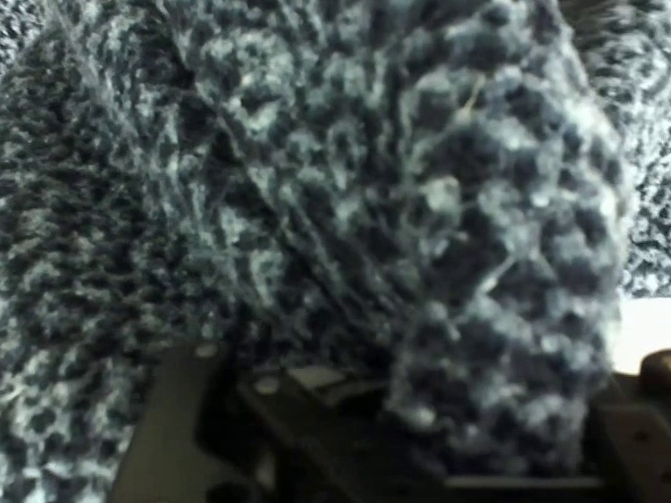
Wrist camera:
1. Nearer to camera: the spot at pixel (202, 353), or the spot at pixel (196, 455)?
The spot at pixel (196, 455).
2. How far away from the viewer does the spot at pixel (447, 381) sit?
Roughly 10 cm.
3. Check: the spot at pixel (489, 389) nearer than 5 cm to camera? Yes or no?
No.
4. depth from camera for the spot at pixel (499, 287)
Roughly 10 cm.
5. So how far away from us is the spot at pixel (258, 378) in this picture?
Roughly 12 cm.
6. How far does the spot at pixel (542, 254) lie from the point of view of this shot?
Roughly 10 cm.
